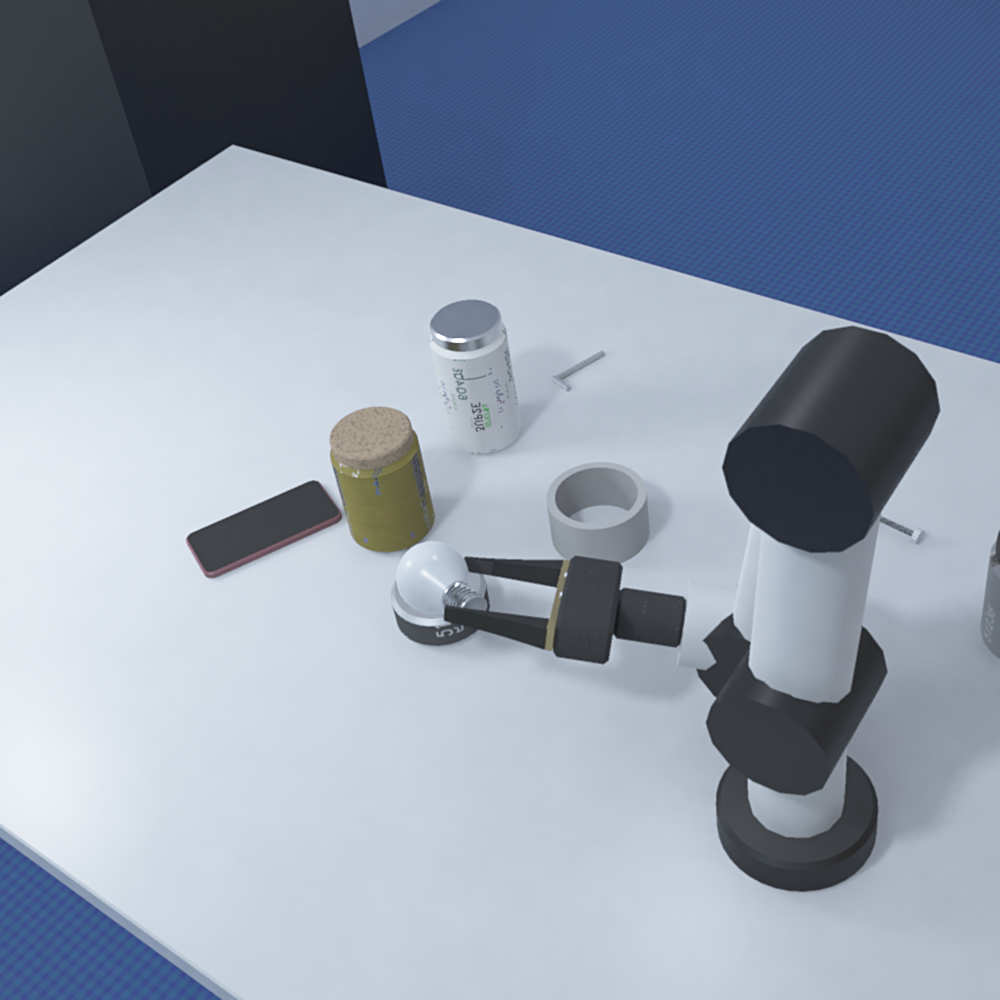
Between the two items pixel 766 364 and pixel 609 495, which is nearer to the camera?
pixel 609 495

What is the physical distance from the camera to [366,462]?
4.213 feet

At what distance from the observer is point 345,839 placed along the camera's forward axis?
112.5 centimetres

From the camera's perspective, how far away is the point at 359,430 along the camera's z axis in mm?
1312

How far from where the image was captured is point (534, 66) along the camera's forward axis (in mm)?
3918

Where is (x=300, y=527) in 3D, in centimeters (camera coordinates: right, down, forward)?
(-19.3, 2.7, 139.2)

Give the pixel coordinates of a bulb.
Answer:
(436, 579)

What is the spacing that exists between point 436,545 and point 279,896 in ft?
0.96

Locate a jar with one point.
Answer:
[475,376]

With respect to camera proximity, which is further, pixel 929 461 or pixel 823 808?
pixel 929 461

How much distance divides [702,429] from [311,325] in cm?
49.5

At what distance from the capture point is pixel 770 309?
5.152 feet

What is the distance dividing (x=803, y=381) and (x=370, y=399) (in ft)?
2.67

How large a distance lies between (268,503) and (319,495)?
0.05 m

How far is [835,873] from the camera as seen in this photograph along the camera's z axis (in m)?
1.02

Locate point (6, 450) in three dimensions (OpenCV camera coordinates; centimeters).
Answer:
(-53.4, -5.4, 156.1)

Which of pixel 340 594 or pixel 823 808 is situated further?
pixel 340 594

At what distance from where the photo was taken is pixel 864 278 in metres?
2.99

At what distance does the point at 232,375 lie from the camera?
5.282 ft
